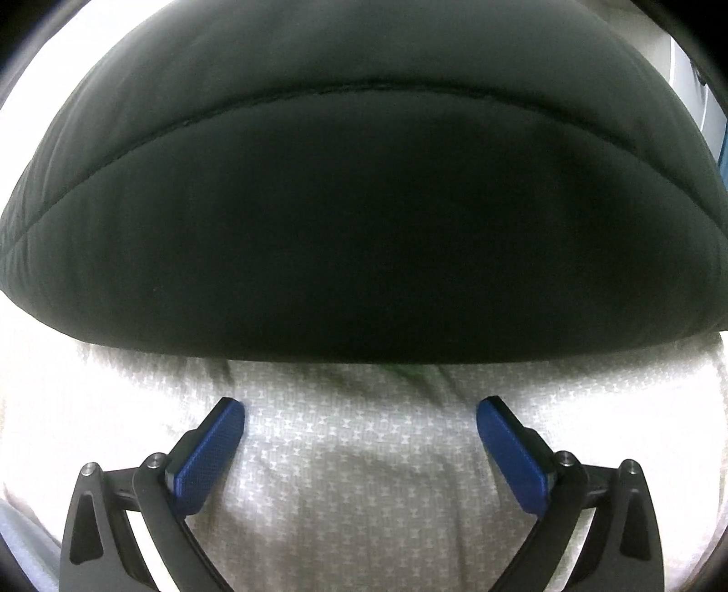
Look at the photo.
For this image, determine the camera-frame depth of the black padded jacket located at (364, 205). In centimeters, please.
5
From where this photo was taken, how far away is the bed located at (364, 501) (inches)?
3
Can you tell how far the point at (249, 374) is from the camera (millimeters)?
104
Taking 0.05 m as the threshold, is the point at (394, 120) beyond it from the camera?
No
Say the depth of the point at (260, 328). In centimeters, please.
7
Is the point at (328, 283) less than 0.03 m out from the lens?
No
